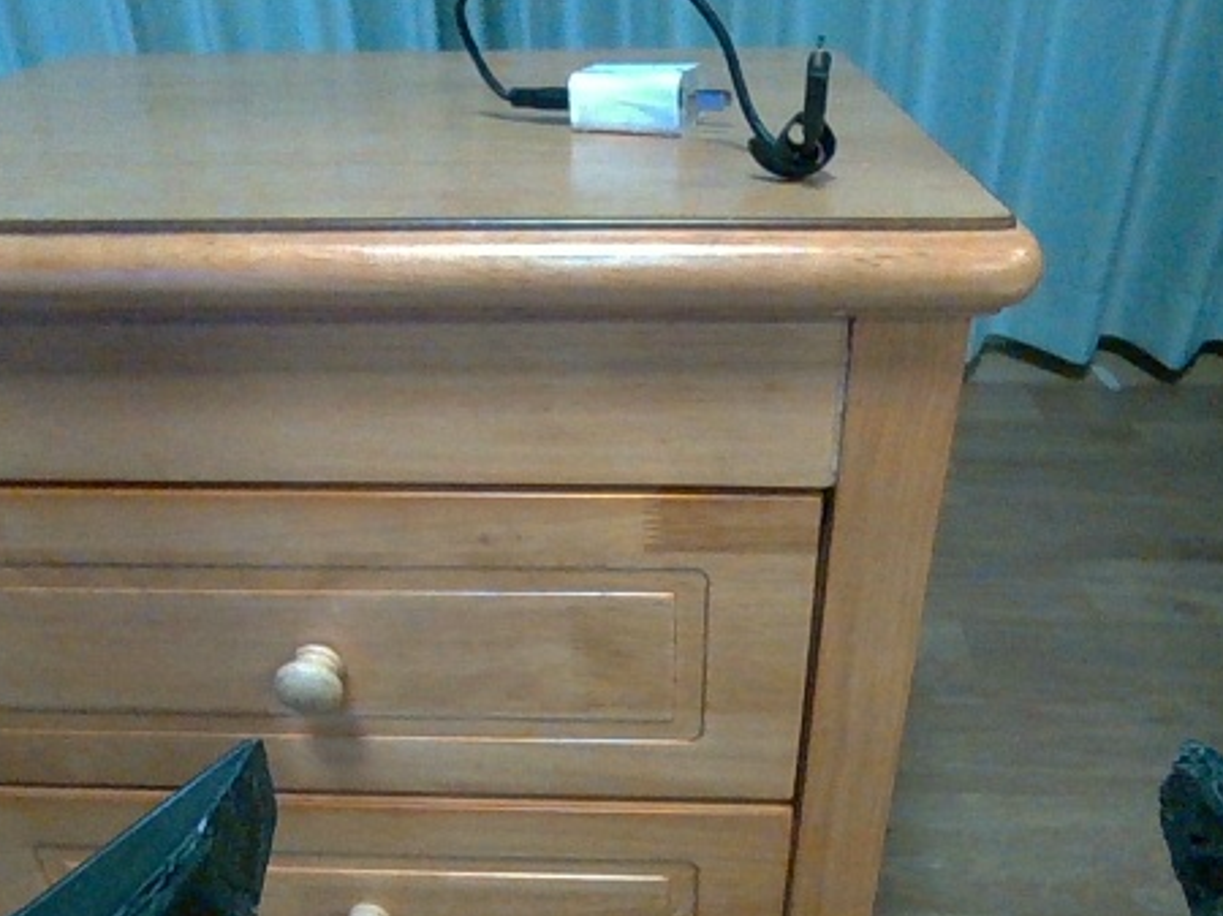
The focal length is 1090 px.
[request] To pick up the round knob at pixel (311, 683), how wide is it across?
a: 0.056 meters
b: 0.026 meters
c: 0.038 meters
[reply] b
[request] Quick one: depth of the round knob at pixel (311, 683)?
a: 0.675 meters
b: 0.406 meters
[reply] b
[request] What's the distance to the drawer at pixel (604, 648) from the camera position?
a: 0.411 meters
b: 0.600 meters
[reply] a
